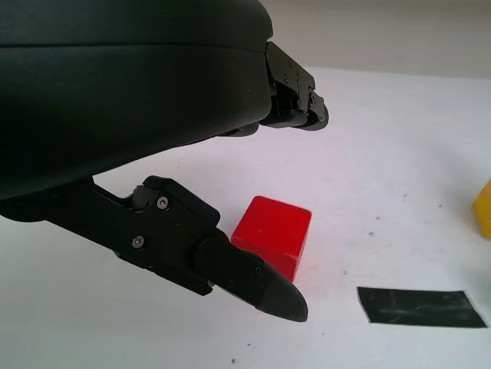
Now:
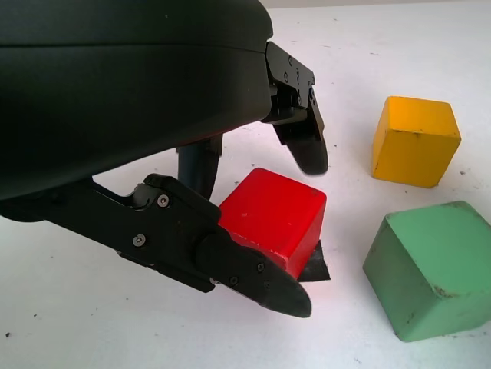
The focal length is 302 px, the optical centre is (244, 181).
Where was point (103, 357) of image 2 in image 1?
out of view
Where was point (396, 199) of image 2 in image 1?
out of view
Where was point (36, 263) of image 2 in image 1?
[227, 301]
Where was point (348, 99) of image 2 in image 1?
[444, 158]
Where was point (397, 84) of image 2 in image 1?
[480, 145]
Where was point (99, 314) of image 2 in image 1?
[302, 349]
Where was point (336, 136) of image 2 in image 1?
[445, 191]
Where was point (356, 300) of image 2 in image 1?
out of view
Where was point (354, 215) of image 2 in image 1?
[486, 264]
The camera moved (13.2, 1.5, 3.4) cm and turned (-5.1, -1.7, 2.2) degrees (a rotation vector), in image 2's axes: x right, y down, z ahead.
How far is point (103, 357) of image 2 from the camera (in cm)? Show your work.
Match in image 1: out of view, so can't triangulate
Depth by eye ≈ 15.6 cm
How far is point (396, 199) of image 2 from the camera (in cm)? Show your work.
Match in image 1: out of view, so can't triangulate
Depth by eye ≈ 22.0 cm
